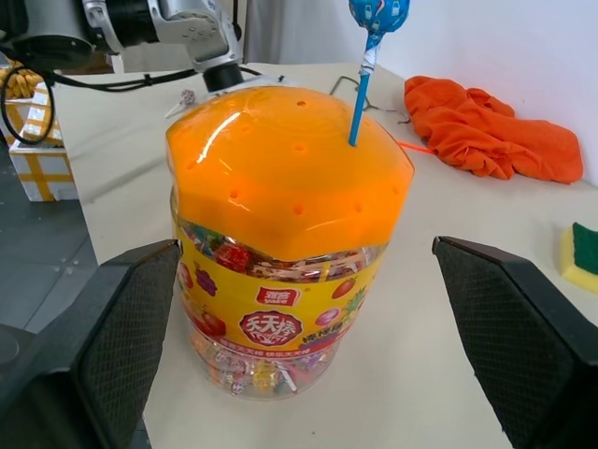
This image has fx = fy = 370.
**Does the camera see the spot at (x=190, y=189) at a greater distance than the spot at (x=333, y=433)? Write 1 for yes and 0 for no.**
0

**What's the camera depth reading for the jar at (x=281, y=253)?**
16.7 cm

